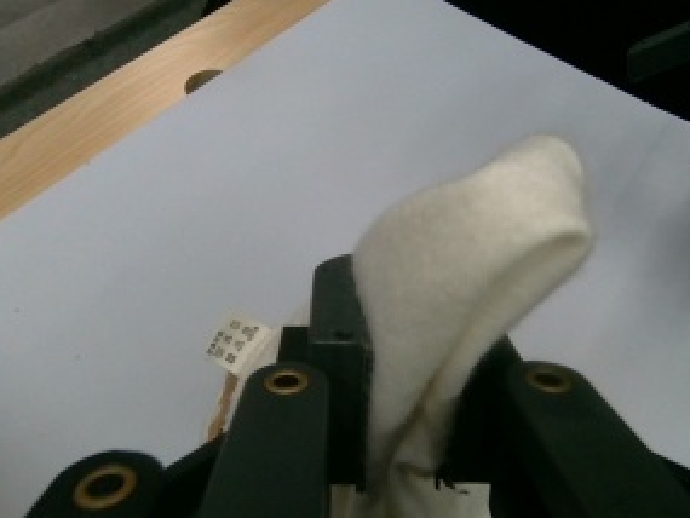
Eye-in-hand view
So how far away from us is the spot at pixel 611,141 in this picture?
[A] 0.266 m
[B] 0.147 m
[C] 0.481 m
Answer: [C]
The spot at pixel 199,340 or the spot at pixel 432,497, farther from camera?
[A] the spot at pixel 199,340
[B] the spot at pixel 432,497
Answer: [A]
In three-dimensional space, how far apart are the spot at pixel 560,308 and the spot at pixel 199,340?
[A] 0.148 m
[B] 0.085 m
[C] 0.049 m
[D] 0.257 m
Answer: [D]
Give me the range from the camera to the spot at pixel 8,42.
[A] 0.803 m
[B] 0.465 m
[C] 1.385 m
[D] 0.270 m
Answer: [C]
